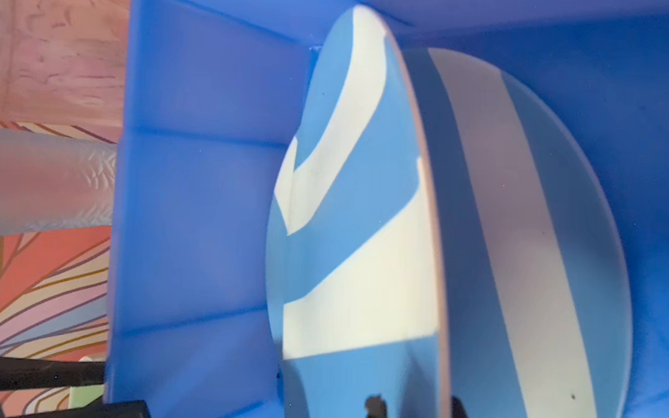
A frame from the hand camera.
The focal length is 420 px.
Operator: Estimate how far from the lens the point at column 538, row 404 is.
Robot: About 0.129 meters.
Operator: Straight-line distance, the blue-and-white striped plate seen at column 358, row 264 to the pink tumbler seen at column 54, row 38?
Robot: About 0.195 meters, straight-line.
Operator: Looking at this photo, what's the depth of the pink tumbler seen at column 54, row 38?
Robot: It's 0.225 meters away.
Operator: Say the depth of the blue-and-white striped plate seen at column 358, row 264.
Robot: Close to 0.123 meters.
